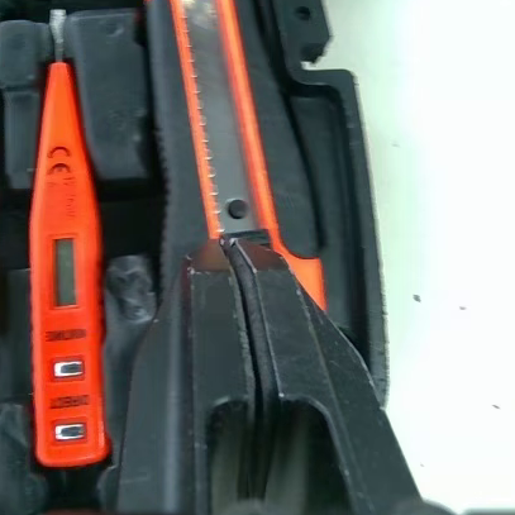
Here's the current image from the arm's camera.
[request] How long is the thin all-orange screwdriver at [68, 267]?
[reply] 0.123 metres
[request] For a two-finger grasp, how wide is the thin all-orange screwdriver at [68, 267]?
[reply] 0.018 metres
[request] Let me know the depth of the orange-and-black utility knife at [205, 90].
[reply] 0.131 metres
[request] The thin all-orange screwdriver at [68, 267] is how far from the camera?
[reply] 0.125 metres
